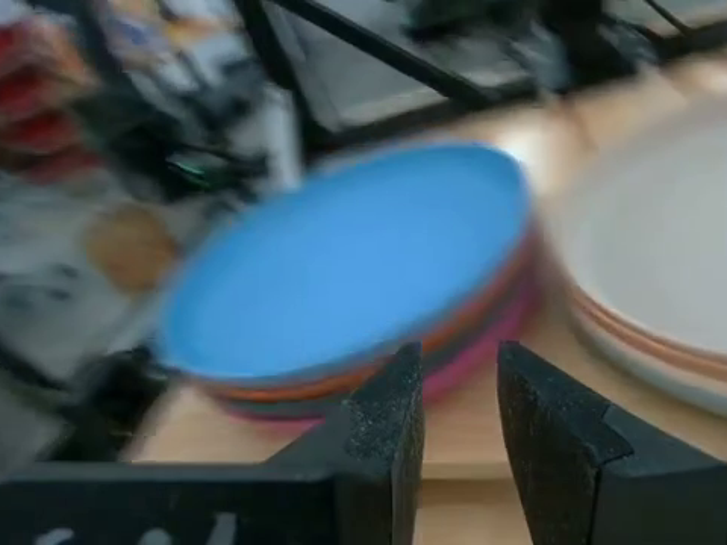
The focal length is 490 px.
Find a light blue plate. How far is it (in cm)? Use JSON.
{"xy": [347, 264], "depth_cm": 28.1}
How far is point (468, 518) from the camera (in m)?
0.21
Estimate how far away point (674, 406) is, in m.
0.18
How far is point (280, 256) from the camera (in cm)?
29.6
